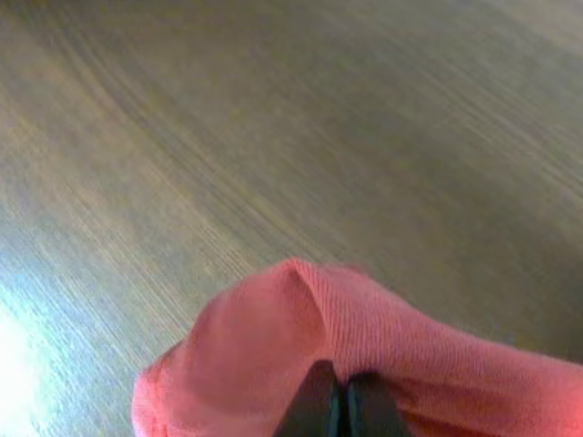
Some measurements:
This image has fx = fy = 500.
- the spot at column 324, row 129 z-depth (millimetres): 357
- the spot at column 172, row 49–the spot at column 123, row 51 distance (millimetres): 41
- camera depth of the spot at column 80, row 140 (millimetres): 387
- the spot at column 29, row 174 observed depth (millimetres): 381
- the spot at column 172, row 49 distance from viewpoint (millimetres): 410
